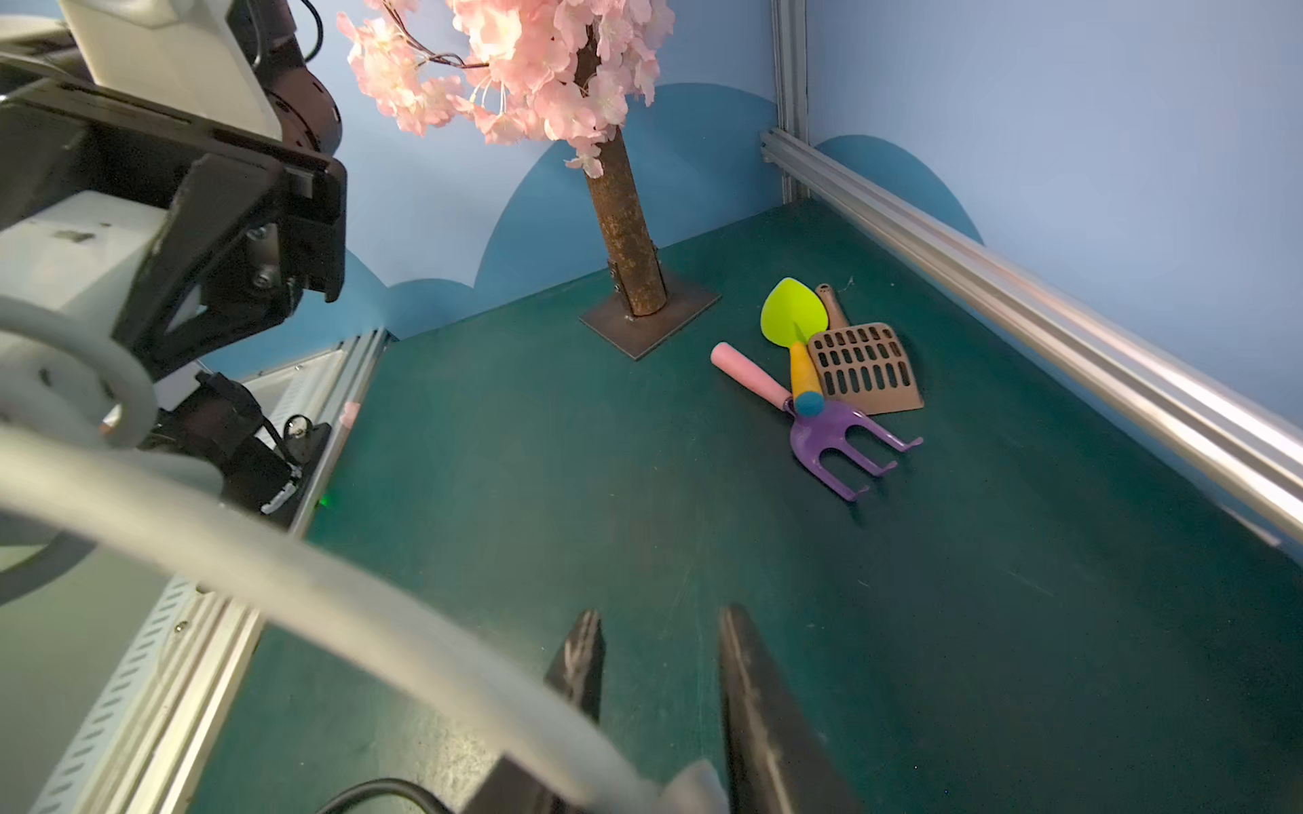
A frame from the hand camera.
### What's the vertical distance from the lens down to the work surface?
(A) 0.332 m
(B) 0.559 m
A

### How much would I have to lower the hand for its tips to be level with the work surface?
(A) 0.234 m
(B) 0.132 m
A

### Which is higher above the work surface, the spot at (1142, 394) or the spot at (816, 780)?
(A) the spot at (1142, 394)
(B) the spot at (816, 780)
B

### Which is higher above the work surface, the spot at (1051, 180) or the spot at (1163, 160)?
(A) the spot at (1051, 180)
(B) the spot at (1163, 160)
B

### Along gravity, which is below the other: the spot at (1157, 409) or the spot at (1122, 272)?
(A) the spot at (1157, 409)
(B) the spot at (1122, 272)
A

